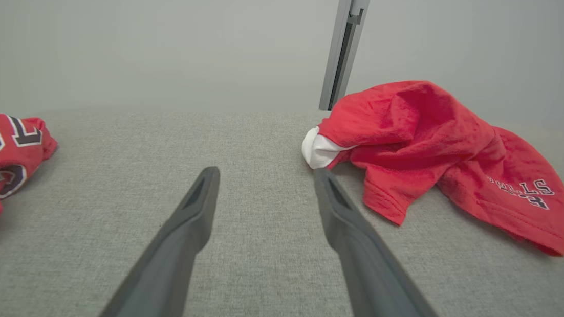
what is distance between point (270, 48) and point (177, 275)
Answer in mm. Answer in JSON. -> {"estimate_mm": 632}
Point (301, 119) from point (424, 106), distance (mm)? Answer in JSON. -> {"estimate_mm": 166}
In the actual world, point (127, 221) is how far from point (507, 224) (mm)? Answer in JSON. -> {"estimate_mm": 303}
Estimate the extra distance from the camera to point (270, 48) compared with point (127, 221). Answer in mm. Answer in JSON. -> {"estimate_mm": 427}
For point (507, 224) and point (301, 119), whose distance to the camera is larger? Answer in JSON. -> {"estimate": "point (301, 119)"}
How far off is point (38, 199) from whoever took this picture (mm)? Answer in JSON. -> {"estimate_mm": 202}
